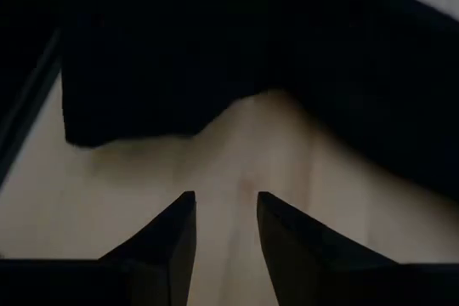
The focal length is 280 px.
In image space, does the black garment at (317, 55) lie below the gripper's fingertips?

No.

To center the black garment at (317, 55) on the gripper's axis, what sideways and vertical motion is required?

Go 7.1 cm to the right and 5.3 cm up.

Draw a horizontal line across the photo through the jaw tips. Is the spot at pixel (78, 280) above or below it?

The spot at pixel (78, 280) appears below the jaw tips in the photo.

